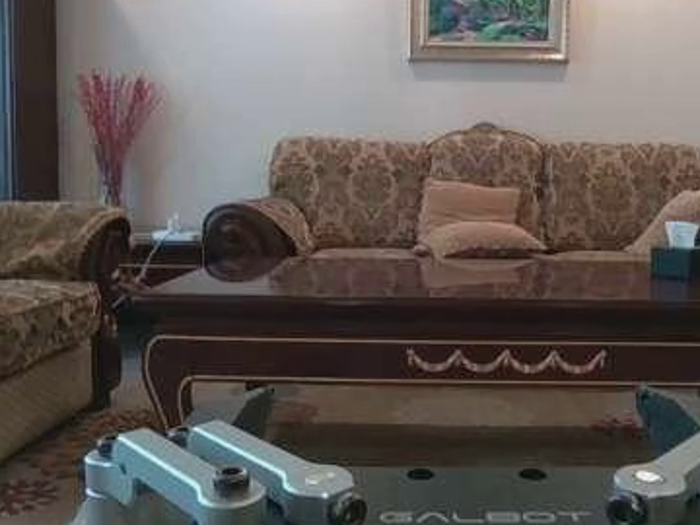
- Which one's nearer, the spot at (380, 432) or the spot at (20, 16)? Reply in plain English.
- That would be the spot at (380, 432).
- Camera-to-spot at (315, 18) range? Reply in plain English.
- It's 3.80 meters away.
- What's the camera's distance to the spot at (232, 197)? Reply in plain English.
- The depth is 3.87 meters.
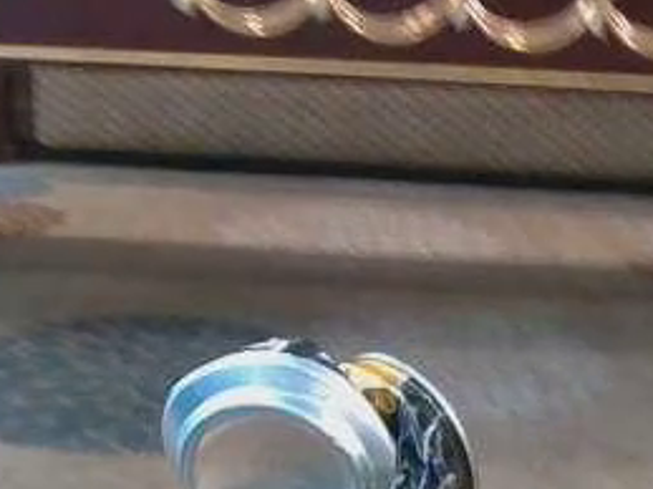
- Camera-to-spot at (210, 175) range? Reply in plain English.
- It's 2.04 meters away.
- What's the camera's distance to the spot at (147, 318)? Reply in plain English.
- The depth is 1.14 meters.
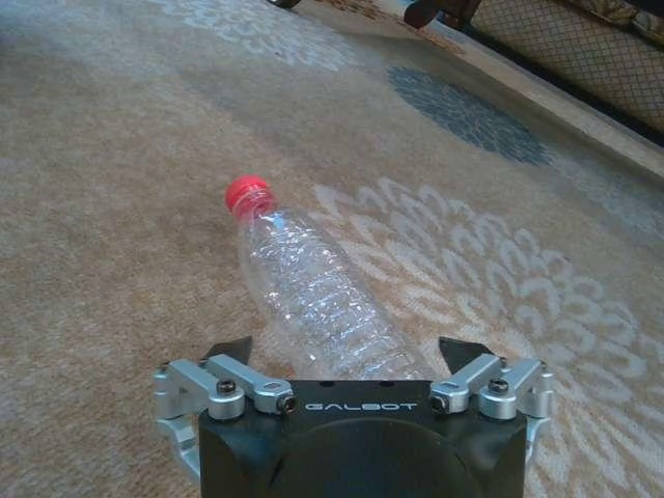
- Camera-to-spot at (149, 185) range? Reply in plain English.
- It's 0.31 meters away.
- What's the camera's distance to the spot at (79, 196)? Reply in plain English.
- The depth is 0.28 meters.
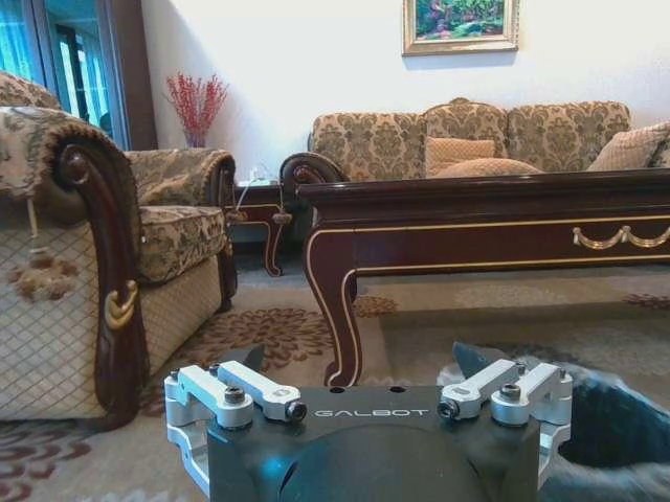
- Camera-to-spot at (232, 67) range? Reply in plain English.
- It's 2.90 meters away.
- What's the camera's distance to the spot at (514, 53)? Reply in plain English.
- The depth is 2.85 meters.
